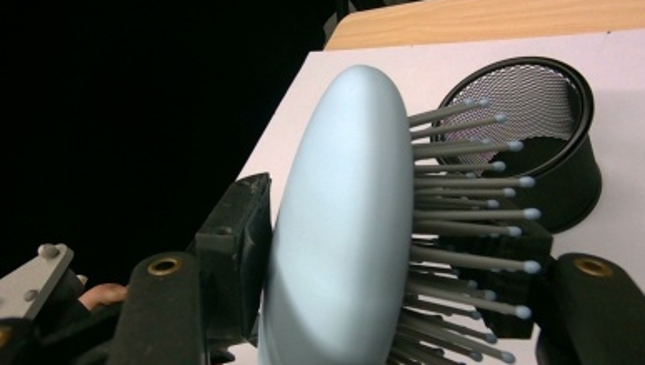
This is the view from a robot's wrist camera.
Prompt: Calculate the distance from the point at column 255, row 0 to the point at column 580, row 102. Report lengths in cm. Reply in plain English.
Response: Roughly 125.3 cm in a straight line.

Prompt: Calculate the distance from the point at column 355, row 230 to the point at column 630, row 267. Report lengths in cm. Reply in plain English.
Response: Roughly 25.4 cm in a straight line.

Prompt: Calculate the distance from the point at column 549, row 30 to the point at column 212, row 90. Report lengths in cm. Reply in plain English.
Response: Roughly 94.0 cm in a straight line.

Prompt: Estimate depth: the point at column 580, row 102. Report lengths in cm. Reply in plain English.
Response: 19.1 cm or so.

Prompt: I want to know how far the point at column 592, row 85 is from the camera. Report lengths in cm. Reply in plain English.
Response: It's roughly 28.5 cm from the lens.

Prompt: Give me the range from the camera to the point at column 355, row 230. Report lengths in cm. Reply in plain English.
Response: About 5.8 cm.

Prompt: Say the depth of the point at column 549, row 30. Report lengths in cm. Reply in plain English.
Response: Somewhere near 35.5 cm.

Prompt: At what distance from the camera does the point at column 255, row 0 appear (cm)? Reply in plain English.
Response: Close to 123.7 cm.

